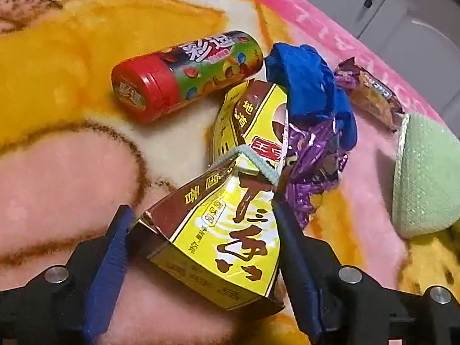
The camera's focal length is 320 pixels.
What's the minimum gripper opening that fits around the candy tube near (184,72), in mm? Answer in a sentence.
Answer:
The physical width of the candy tube near (184,72) comes out to 30 mm.
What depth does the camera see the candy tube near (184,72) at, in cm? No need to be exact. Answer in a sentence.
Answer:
The depth of the candy tube near (184,72) is 15 cm.
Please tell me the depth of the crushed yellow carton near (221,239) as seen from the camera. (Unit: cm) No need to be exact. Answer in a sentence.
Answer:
Seen from the camera, the crushed yellow carton near (221,239) lies at a depth of 10 cm.
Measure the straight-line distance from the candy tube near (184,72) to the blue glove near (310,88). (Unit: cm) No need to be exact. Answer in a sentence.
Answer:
The candy tube near (184,72) and the blue glove near (310,88) are 7 cm apart.
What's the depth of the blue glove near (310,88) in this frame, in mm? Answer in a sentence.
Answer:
The depth of the blue glove near (310,88) is 169 mm.
